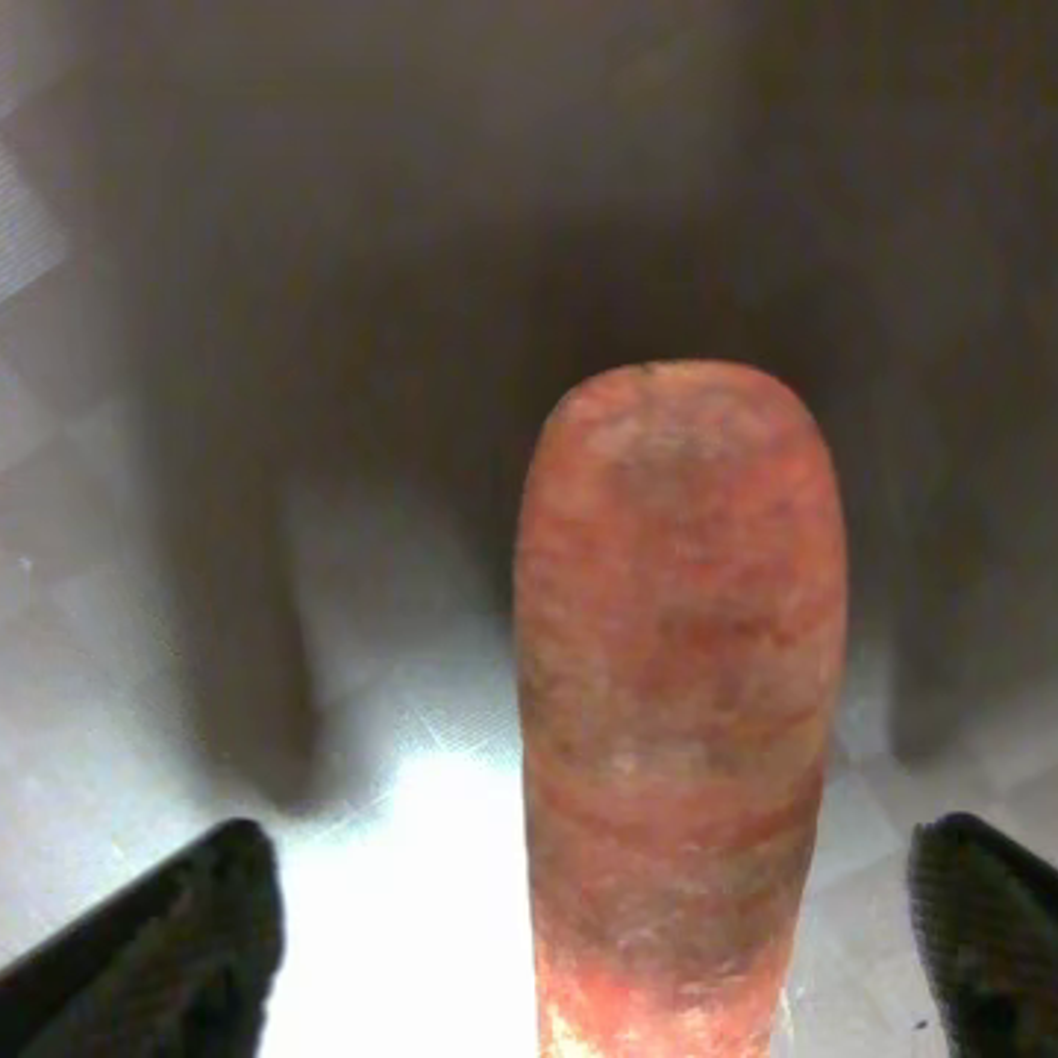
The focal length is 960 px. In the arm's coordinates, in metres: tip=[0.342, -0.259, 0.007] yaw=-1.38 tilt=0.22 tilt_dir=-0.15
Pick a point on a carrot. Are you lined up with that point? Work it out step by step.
Carrot: at (677, 706)
Where the gripper would land: (580, 869)
Offset right in the image ≈ 0.006 m
Offset up in the image ≈ 0.025 m
Image right, in the arm's axes = (cos(yaw), sin(yaw)) = (cos(-1.38), sin(-1.38)) = (0.190, -0.982)
Image up, in the arm's axes = (-sin(yaw), cos(yaw)) = (0.982, 0.190)
Move = offset right · image right + offset up · image up = 0.006 · (0.190, -0.982) + 0.025 · (0.982, 0.190) = (0.026, -0.001) m
New position = tip + move = (0.342, -0.259) + (0.026, -0.001) = (0.368, -0.260) m
Length of the move = √(0.026² + (-0.001)²) = 0.026 m
Lined up (within 0.02 m)? 0.026 ≥ 0.02, so no
